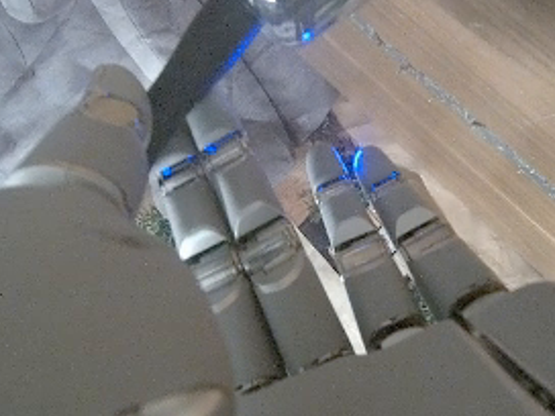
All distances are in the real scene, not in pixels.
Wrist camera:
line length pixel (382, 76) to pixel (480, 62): 15.4 cm
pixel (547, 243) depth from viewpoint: 37.0 cm
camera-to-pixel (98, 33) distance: 66.9 cm
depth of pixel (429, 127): 37.7 cm
